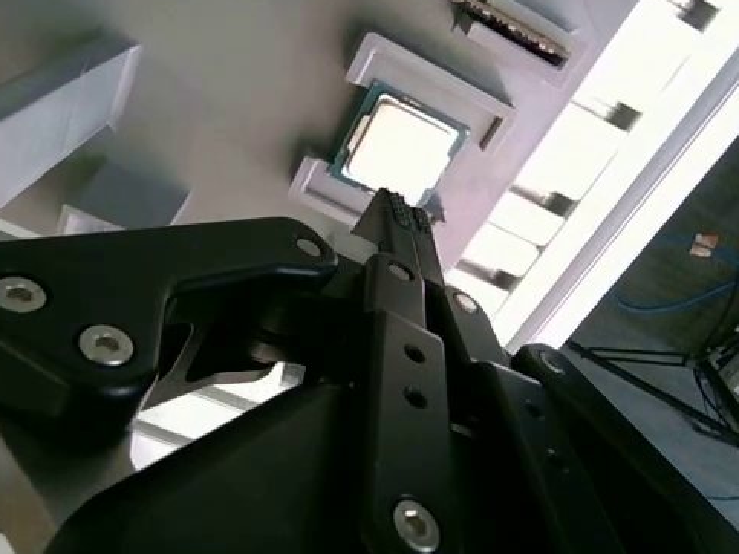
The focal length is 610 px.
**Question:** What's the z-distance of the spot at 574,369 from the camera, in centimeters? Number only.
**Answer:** 12.1

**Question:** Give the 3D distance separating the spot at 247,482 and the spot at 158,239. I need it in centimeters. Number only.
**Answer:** 4.5

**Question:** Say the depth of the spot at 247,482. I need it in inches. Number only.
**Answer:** 2.7

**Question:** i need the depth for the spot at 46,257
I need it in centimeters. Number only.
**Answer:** 8.1

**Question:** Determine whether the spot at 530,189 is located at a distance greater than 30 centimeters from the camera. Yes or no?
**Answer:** no

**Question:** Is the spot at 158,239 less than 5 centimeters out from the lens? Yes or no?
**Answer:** no

